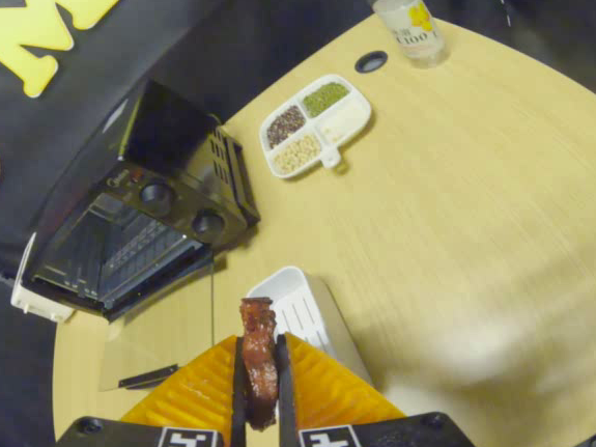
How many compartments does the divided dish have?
The divided dish has four compartments.
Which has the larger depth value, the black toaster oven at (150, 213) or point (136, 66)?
Point (136, 66).
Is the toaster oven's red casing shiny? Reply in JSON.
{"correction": "The toaster oven is black, not red."}
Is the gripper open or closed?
Closed on an item
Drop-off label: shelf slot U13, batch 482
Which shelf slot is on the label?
Slot U13
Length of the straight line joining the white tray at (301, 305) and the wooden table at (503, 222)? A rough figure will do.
20 centimeters.
